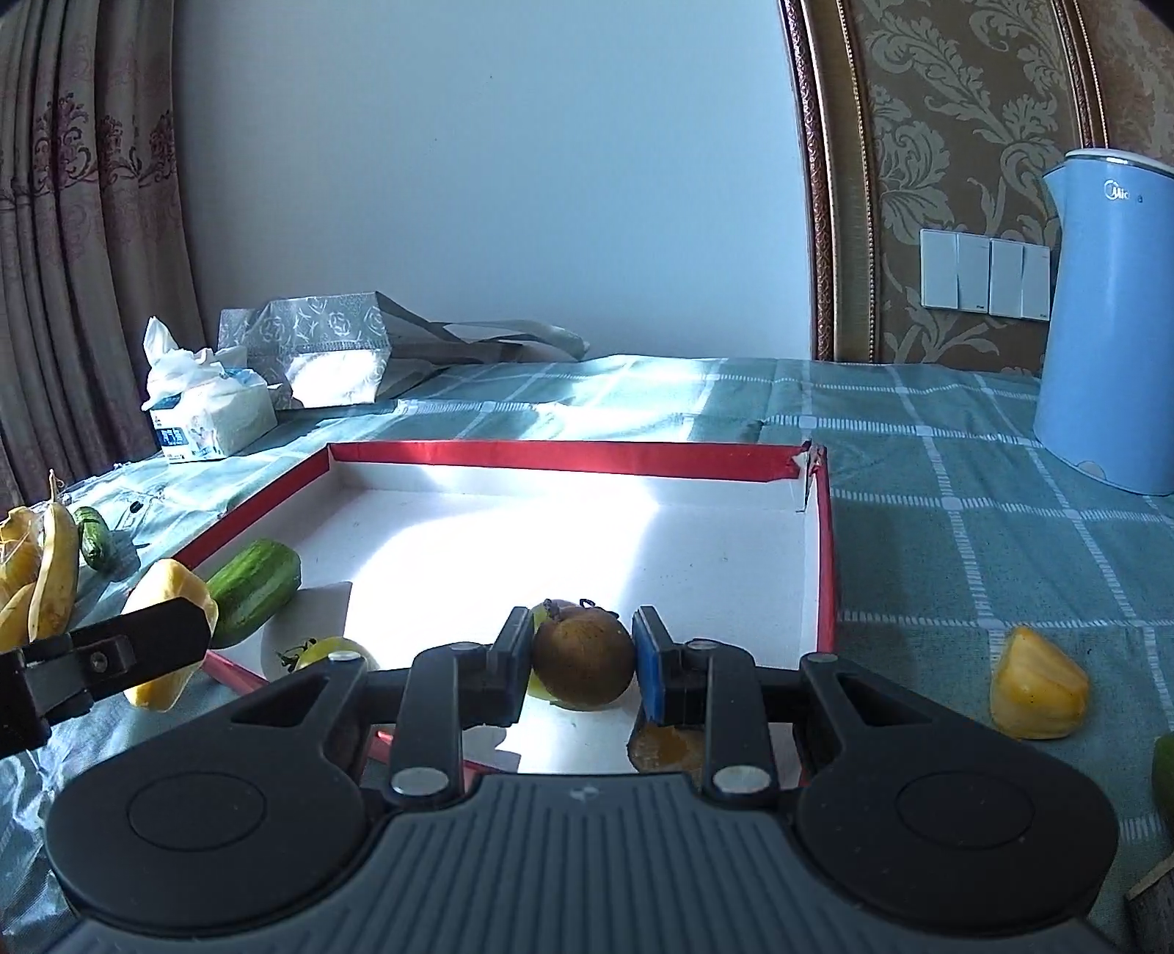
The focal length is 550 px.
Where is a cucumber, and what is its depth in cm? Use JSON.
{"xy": [254, 591], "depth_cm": 20.9}
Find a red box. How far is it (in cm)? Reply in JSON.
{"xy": [573, 455], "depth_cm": 30.4}
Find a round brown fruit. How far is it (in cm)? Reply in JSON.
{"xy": [584, 657], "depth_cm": 12.2}
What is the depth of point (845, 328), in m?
0.543
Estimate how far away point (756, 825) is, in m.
0.047
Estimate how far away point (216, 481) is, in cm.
43.1
